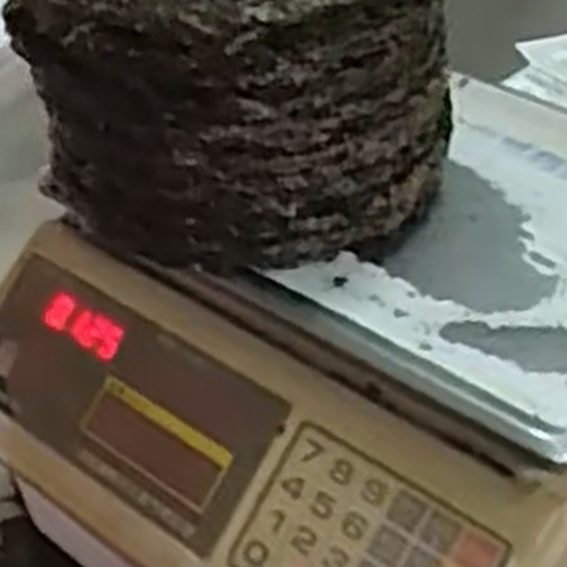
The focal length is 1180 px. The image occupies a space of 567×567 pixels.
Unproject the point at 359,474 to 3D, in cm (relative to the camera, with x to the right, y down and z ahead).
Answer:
(3.3, 8.4, 53.1)

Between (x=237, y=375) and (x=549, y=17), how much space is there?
1.037 m

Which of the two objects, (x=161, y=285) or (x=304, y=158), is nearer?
(x=304, y=158)

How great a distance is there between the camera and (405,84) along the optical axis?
1.780ft

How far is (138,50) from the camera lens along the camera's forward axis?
0.498 meters

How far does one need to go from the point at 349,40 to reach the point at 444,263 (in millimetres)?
134

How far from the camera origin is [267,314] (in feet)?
1.864

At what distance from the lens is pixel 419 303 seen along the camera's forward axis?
0.550m

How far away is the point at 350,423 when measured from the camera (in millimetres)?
541

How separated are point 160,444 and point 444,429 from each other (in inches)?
5.54

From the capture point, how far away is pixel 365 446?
1.751ft

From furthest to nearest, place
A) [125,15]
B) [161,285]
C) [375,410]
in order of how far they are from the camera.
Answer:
[161,285]
[375,410]
[125,15]

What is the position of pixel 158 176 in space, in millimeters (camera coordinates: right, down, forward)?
(-57, -48, 531)

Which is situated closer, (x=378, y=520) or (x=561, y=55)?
(x=378, y=520)

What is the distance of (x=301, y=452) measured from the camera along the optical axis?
54.4 centimetres

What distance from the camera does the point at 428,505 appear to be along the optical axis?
514 millimetres

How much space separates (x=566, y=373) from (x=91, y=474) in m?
0.235

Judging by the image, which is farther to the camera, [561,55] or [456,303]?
[561,55]

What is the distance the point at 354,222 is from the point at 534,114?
0.165 metres

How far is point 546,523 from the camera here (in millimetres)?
504

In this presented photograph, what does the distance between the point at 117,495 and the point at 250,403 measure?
8.1 cm

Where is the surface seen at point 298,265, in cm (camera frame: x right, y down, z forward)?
(0.7, -0.9, 56.6)

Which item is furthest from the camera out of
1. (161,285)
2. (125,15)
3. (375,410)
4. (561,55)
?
(561,55)
